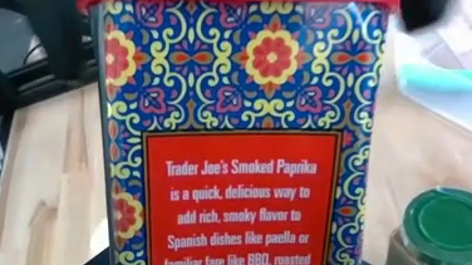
Operator: If you push the green-lidded jar seen at <447, 240> toward the centre of the photo, on which side of it are you, right or left?
Robot: right
Operator: Is the green-lidded jar seen at <447, 240> inside a full-height crop that spans from the image's left edge to the gripper?
Robot: no
